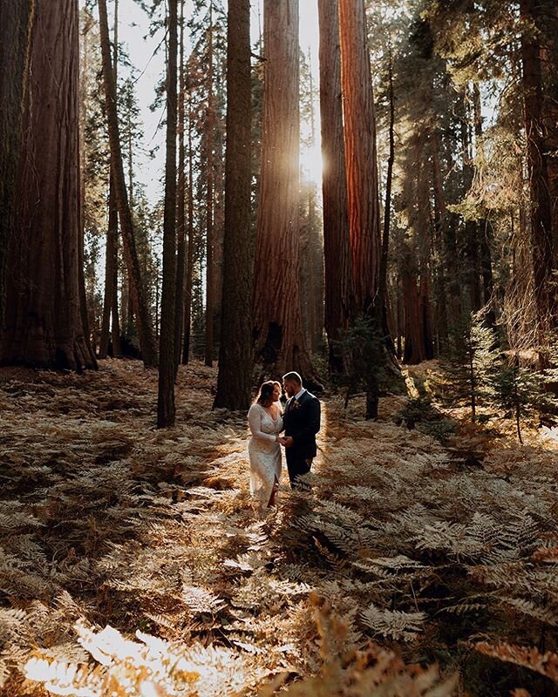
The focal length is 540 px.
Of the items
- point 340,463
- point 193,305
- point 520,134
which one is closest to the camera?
point 340,463

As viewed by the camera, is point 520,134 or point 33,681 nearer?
point 33,681

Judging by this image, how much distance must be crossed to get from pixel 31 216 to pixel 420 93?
17.2 m

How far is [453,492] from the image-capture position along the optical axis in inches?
166

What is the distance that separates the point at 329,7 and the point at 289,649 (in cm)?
1571

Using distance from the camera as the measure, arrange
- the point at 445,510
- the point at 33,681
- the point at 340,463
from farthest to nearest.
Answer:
the point at 340,463
the point at 445,510
the point at 33,681

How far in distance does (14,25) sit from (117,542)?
13.1 feet

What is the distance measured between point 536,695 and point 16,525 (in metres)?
3.55

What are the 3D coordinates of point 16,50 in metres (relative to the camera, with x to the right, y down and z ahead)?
(-1.99, -2.25, 4.05)

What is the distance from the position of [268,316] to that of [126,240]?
18.4 ft

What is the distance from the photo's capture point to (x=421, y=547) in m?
3.12

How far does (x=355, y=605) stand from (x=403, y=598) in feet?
1.72

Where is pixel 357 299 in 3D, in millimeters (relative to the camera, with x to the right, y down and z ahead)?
(1988, -1255, 13664)

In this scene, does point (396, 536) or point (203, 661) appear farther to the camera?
point (396, 536)

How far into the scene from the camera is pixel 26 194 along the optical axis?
10.7 metres

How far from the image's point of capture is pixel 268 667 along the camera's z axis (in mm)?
2225

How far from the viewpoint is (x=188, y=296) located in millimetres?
22391

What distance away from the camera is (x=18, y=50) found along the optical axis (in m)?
4.07

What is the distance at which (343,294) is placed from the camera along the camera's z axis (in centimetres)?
1370

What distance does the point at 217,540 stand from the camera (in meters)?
3.90

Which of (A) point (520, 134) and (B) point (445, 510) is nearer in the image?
(B) point (445, 510)

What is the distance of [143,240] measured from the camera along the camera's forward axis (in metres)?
38.7

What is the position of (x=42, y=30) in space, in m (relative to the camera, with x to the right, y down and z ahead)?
(-4.56, -6.14, 10.33)
